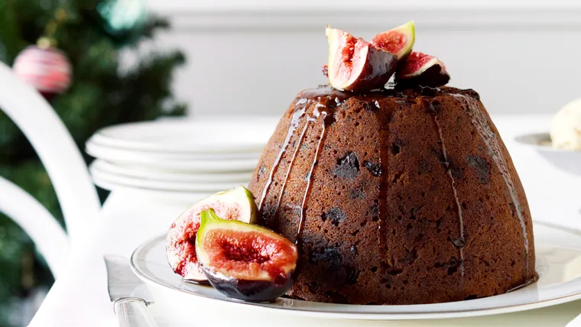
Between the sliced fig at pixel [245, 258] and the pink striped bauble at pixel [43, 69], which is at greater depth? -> the pink striped bauble
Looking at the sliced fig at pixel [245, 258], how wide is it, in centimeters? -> approx. 4 cm
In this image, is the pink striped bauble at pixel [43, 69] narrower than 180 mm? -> yep
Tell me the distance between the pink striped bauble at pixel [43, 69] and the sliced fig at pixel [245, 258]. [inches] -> approx. 27 in
